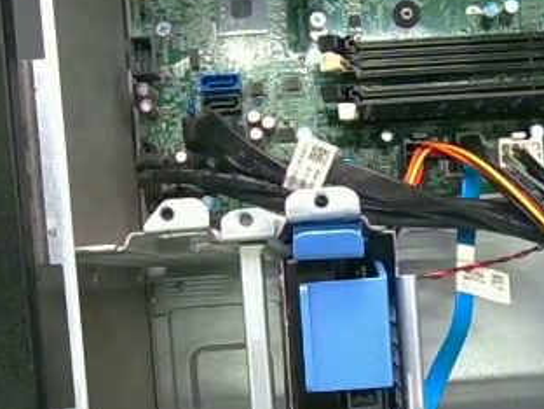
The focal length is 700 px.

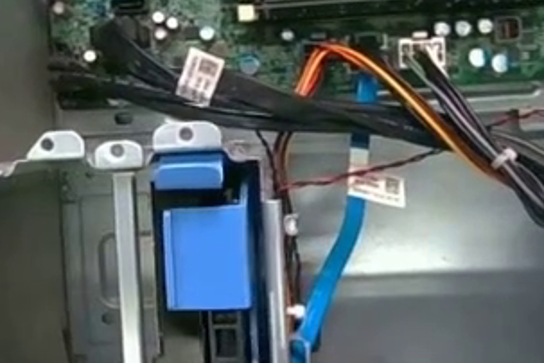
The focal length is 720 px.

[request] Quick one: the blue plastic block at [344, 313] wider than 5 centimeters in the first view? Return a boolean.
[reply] false
